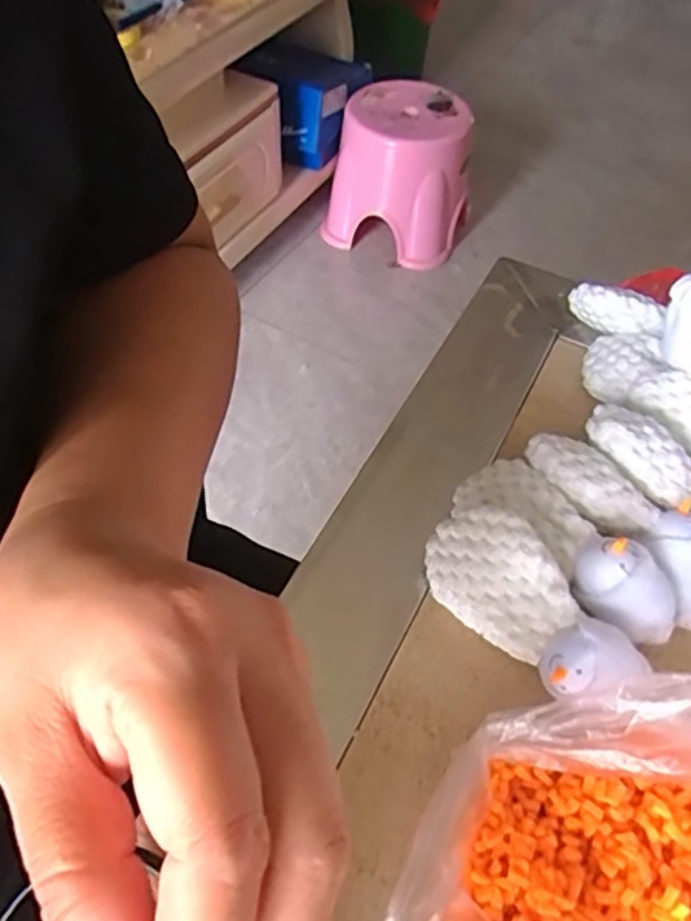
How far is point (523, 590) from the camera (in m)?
0.244
